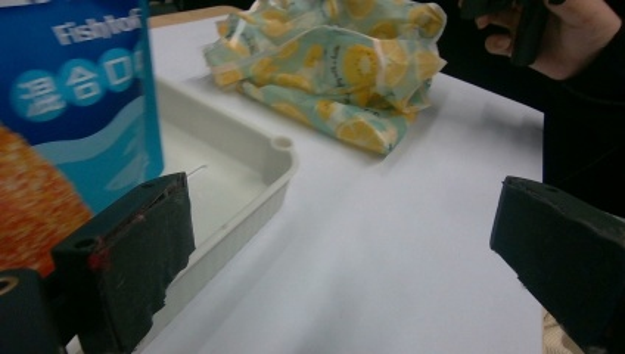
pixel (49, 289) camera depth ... 5.7 cm.
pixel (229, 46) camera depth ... 31.3 cm.
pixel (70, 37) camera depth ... 11.0 cm.
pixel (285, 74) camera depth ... 31.7 cm.
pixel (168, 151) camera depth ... 24.6 cm.
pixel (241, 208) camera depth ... 21.9 cm.
